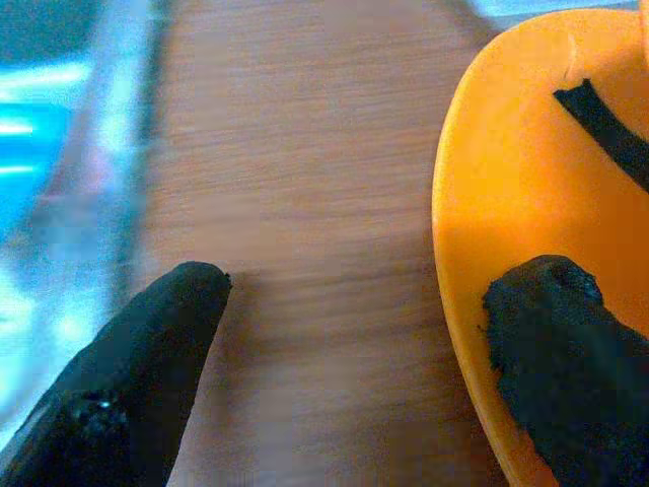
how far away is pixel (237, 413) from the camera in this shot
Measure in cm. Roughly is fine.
About 10 centimeters

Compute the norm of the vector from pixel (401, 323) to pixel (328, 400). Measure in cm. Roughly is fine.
About 3 centimeters

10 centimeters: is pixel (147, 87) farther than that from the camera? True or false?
True

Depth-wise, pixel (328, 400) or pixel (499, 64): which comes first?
Pixel (328, 400)

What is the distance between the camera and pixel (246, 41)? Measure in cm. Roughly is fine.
About 19 centimeters

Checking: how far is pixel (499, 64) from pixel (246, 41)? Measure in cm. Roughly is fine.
About 11 centimeters

